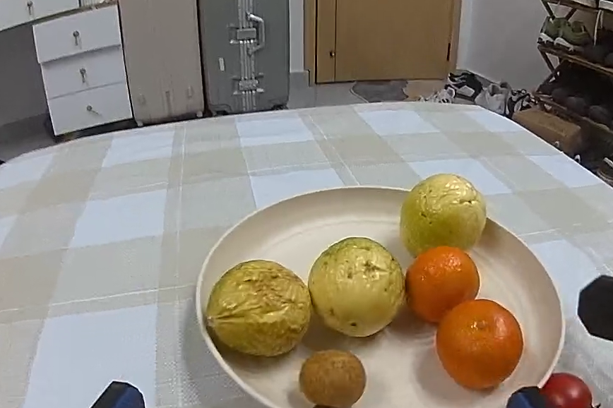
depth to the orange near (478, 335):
8.3 inches
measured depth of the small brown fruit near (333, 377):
8.1 inches
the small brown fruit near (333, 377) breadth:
1.3 inches
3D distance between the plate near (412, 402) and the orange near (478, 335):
2.0 inches
